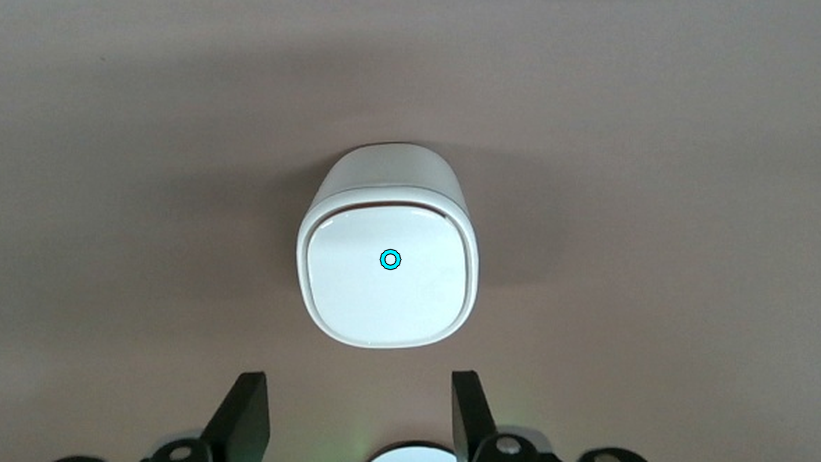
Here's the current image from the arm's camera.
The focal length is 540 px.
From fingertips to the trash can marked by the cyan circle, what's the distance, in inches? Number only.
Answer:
9.0
